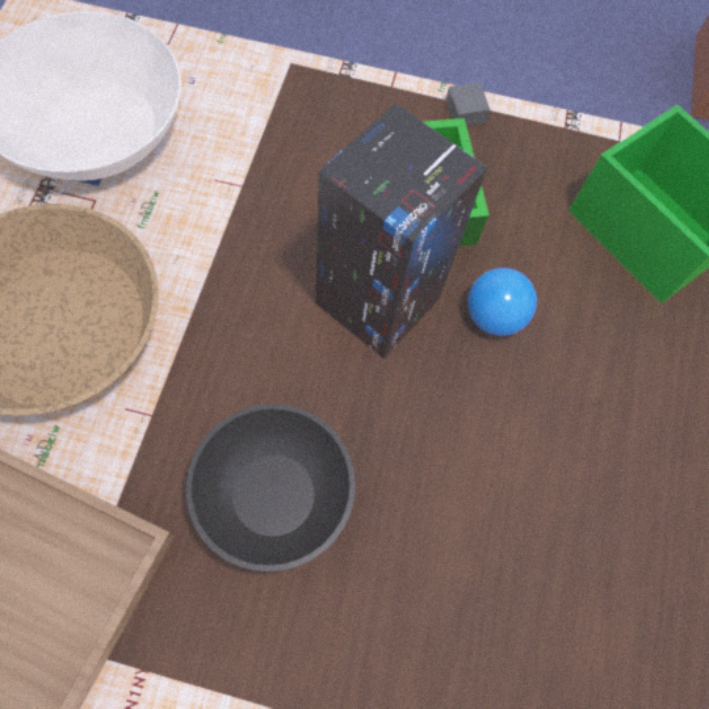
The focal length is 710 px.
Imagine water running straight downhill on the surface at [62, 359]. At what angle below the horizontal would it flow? 0 degrees.
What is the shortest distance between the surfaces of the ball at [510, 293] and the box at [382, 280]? 0.7 inches.
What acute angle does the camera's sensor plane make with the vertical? 67 degrees.
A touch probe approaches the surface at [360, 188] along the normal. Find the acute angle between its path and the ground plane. 90 degrees.
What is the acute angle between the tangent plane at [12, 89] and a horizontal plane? 56 degrees.
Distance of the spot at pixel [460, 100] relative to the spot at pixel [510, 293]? 6.9 inches.
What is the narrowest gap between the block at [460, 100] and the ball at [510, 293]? 5.4 inches.
